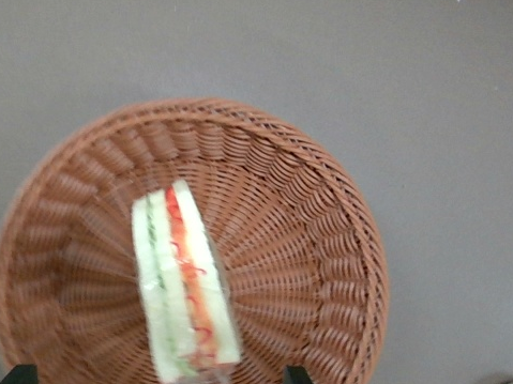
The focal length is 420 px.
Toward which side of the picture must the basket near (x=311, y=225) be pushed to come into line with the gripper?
Left.
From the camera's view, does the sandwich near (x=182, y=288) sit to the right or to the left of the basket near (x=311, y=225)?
Left.
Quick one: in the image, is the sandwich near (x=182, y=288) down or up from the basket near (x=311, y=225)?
Down.
